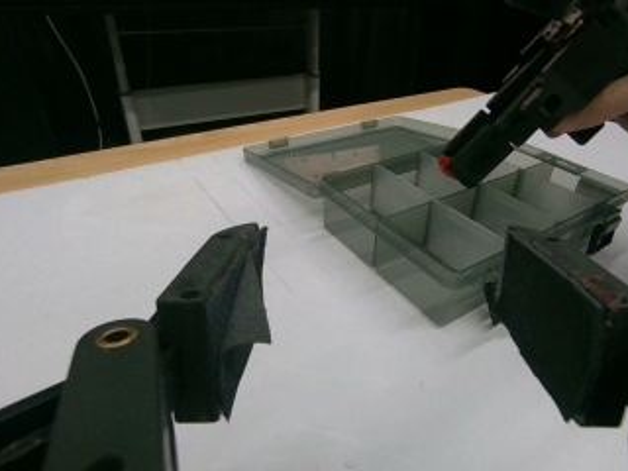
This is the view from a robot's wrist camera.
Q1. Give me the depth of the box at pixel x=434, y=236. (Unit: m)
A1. 0.287 meters

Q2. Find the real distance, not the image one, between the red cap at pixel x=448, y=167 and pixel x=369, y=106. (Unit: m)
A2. 0.355 meters

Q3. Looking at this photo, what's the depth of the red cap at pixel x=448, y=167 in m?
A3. 0.277 meters

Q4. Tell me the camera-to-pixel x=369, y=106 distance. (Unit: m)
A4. 0.604 meters

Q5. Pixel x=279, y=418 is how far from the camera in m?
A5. 0.195 meters

